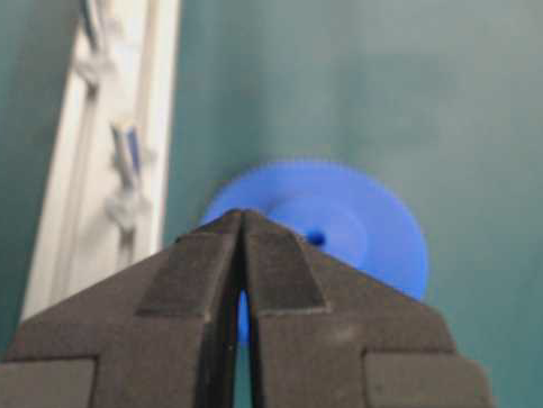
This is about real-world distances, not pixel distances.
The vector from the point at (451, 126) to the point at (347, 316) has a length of 38.6 cm.
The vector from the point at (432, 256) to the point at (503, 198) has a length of 6.5 cm.
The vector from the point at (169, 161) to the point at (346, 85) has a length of 13.3 cm.
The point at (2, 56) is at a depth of 47.1 cm.
